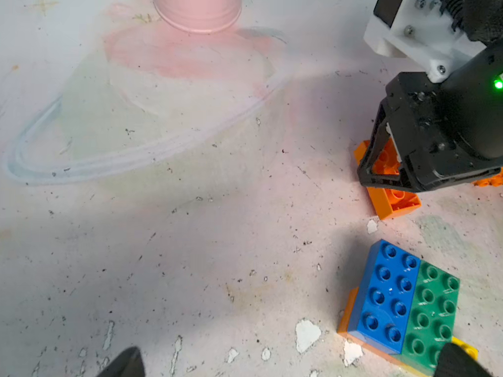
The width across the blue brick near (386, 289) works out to 1.4 in.
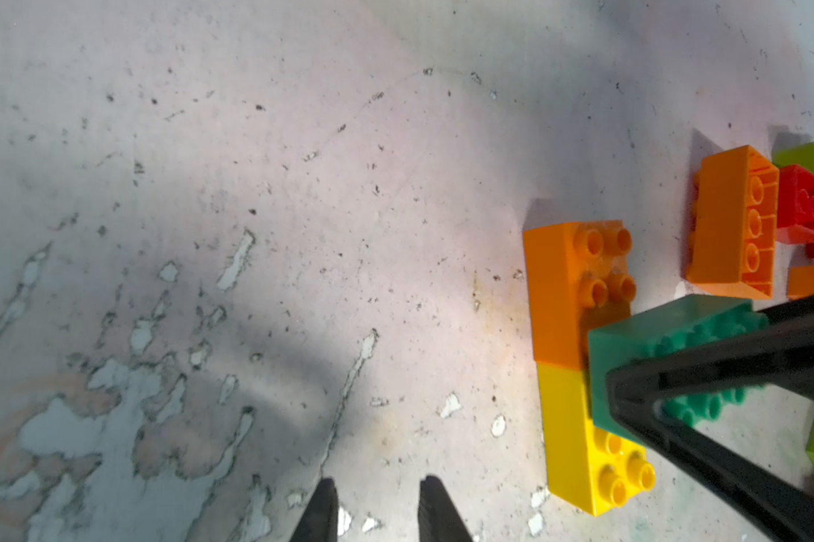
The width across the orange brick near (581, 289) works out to 1.5 in.
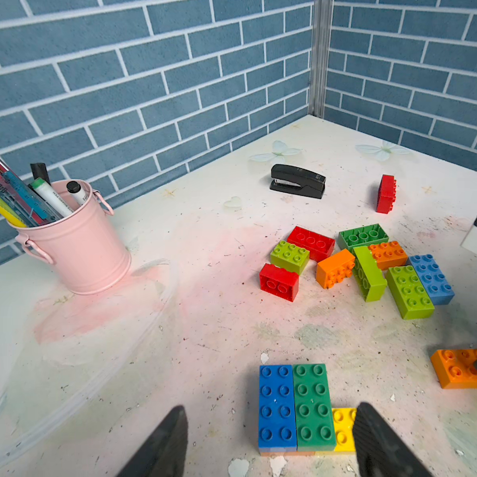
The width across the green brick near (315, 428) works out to 1.2 in.
